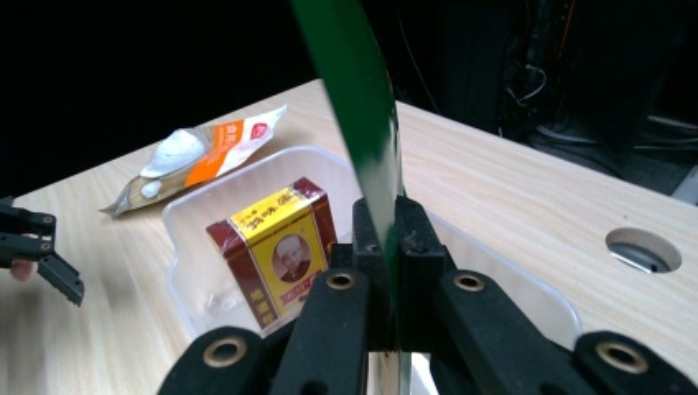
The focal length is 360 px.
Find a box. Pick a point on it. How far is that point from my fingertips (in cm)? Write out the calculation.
Where the fingertips would meet: pixel (376, 218), depth ≈ 11.2 cm
Box: pixel (275, 239), depth ≈ 17.2 cm
Forward = object depth - fingertip depth = 17.2 - 11.2 = 6.0 cm
Right of the fingertips ≈ -4.4 cm
Down from the fingertips ≈ 1.4 cm
Total distance = √(forward² + right² + down²) = √(6.0² + (-4.4)² + 1.4²) = 7.6 cm
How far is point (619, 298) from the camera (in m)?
0.256
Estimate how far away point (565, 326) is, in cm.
16.1
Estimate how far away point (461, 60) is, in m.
1.327
